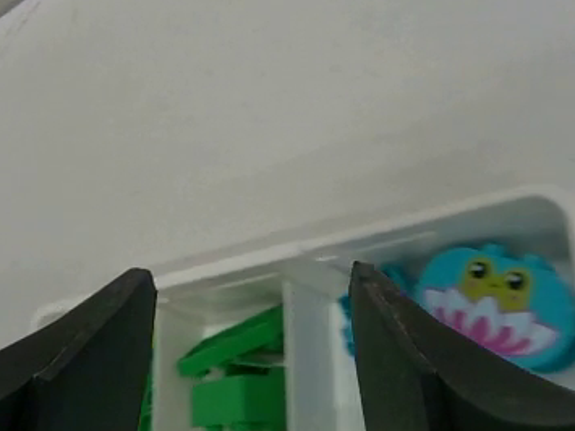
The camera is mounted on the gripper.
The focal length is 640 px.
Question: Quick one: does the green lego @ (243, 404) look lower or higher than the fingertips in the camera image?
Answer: lower

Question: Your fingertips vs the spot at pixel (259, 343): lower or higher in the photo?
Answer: higher

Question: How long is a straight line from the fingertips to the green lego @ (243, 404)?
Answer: 144 millimeters

